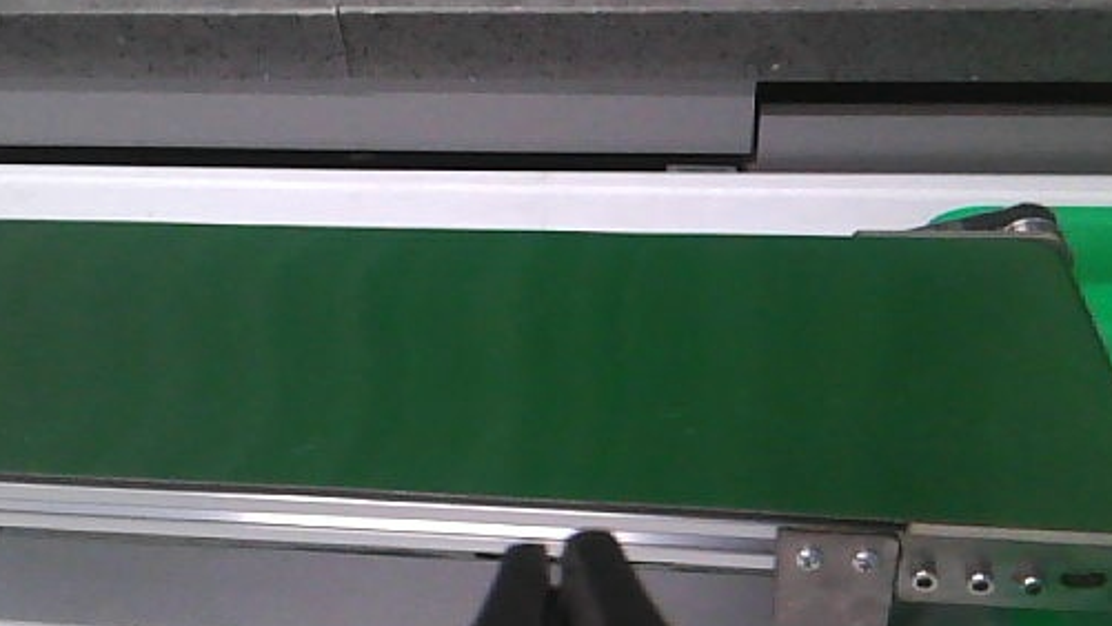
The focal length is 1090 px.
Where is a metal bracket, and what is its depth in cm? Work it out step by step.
Pixel: (835, 576)
Endpoints: (776, 605), (889, 611)
Apparent size = sqrt((889 - 776)**2 + (611 - 605)**2) = 113 px
Actual size ~ 3.3 cm
Distance = focal length * actual size / apparent size = 1090 * 3.3 / 113 = 31.8 cm
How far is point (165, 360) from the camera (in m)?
0.391
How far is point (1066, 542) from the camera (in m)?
0.300
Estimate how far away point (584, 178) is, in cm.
62.3
